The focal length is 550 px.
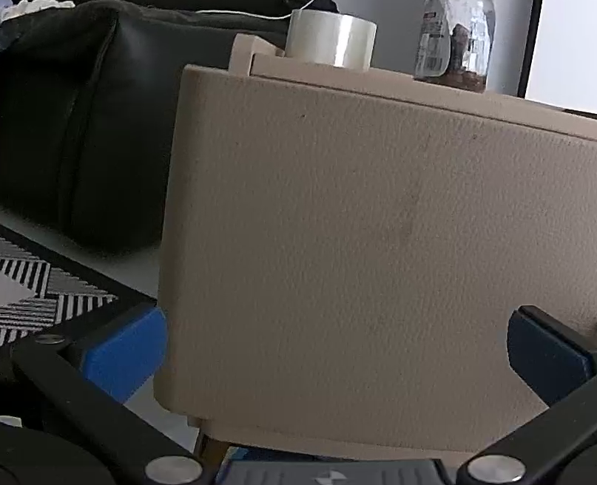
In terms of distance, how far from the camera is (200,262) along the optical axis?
22.3cm

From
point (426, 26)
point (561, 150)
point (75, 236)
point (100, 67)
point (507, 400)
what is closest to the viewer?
point (561, 150)

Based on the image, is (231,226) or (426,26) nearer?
(231,226)

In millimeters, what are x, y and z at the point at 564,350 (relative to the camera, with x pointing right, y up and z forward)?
(56, -25, 108)

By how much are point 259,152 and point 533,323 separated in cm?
12.4

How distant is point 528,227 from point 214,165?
0.421 feet

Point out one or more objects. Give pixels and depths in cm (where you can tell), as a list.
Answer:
- glass jar [456,35]
- black sofa [48,95]: 101.1 cm

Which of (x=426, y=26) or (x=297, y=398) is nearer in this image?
(x=297, y=398)

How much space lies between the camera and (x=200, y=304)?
228 millimetres

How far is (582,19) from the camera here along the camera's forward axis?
3.366ft

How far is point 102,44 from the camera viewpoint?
90.2cm

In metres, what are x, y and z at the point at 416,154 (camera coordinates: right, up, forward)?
(0.045, 0.033, 0.206)

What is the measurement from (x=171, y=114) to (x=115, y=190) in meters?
0.18

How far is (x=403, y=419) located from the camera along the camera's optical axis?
0.788ft

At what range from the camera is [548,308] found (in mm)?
221

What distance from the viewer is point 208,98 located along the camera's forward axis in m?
0.20

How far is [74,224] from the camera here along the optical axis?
1.05 meters

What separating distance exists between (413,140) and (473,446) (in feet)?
0.49
